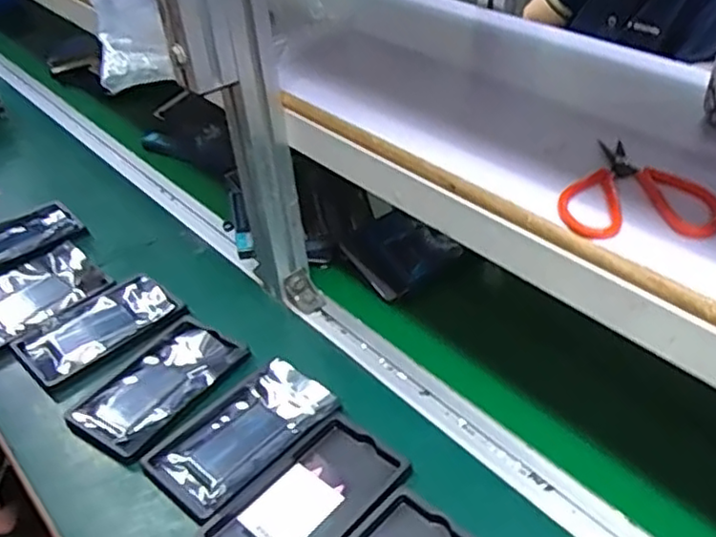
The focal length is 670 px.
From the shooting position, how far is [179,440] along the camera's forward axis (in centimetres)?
59.4

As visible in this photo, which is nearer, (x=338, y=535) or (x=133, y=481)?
(x=338, y=535)

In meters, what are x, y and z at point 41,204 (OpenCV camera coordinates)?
(-0.408, -0.081, 0.894)

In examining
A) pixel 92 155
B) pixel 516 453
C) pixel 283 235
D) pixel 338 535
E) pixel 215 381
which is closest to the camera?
pixel 338 535

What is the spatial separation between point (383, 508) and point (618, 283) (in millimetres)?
256

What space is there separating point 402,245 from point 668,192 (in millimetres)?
357

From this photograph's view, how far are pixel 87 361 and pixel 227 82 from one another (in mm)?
310

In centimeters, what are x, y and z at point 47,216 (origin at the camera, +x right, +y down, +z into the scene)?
(-39.6, -6.6, 88.2)

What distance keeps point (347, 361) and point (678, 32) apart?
2.269 feet

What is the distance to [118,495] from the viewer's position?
0.565 metres

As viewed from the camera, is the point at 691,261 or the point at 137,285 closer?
the point at 691,261

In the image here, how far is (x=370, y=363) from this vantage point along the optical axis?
675mm

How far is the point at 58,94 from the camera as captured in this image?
1200mm

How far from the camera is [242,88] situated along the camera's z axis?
60.4cm

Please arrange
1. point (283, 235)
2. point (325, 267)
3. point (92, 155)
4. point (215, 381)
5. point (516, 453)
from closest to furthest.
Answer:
point (516, 453), point (215, 381), point (283, 235), point (325, 267), point (92, 155)

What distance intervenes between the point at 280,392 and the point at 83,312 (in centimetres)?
25.5

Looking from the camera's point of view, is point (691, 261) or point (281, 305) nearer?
point (691, 261)

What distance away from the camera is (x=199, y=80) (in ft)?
1.813

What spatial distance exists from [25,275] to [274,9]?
0.409 metres

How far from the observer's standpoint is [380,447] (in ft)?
1.867

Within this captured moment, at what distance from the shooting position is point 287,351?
0.708 m

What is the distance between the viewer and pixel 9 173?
101.7 centimetres

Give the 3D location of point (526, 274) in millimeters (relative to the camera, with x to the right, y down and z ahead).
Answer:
(118, 4, 465)
